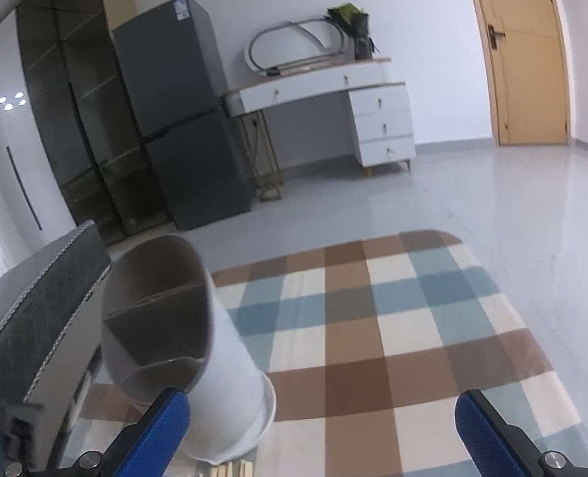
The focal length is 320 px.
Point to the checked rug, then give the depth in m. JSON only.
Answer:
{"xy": [367, 353], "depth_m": 0.304}

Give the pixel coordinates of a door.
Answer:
(523, 44)

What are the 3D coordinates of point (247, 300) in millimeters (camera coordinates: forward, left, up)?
(452, 68, -88)

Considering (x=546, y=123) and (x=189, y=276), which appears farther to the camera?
(x=546, y=123)

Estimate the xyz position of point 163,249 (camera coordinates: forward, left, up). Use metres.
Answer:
(0.251, 0.108, -0.005)

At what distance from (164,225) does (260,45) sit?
4.398 feet

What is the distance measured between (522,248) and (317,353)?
983mm

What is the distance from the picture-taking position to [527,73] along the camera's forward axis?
5.946 feet

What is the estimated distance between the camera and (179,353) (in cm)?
24.3

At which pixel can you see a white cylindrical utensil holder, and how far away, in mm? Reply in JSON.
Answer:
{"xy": [217, 380], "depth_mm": 202}

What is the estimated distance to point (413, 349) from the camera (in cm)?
29.2

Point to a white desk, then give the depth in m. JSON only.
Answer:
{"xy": [380, 113], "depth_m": 1.670}

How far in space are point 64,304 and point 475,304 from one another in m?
1.05

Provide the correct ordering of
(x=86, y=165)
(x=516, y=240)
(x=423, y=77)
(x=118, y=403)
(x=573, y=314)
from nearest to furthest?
(x=118, y=403) < (x=573, y=314) < (x=516, y=240) < (x=86, y=165) < (x=423, y=77)

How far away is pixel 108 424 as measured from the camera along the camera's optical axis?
297mm

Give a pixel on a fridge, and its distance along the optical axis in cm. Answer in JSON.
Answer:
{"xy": [181, 115], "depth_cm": 159.3}

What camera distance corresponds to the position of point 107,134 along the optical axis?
5.548 ft

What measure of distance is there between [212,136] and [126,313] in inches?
62.64

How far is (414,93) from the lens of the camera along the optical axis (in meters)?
2.01

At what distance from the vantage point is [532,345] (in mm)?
243

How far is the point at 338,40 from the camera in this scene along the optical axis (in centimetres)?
182.1

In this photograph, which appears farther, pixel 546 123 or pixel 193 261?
pixel 546 123
